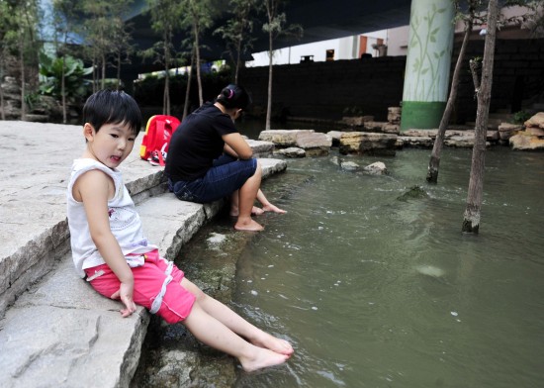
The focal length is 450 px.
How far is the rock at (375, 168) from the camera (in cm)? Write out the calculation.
Edge pixels: (363, 168), (387, 168)
Physical span ≈ 34.9 cm
Apparent span = 387 - 363 = 24 px
Depth = focal length * physical span / apparent span = 450 * 34.9 / 24 = 654.4 cm
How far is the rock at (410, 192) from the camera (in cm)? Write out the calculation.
Edge pixels: (396, 198), (426, 192)
Physical span ≈ 34.8 cm
Apparent span = sqrt((426 - 396)^2 + (198 - 192)^2) = 31 px
Depth = focal length * physical span / apparent span = 450 * 34.8 / 31 = 505.2 cm
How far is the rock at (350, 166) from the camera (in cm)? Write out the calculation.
Edge pixels: (340, 166), (359, 166)
Physical span ≈ 30.4 cm
Apparent span = 359 - 340 = 19 px
Depth = focal length * physical span / apparent span = 450 * 30.4 / 19 = 720.0 cm
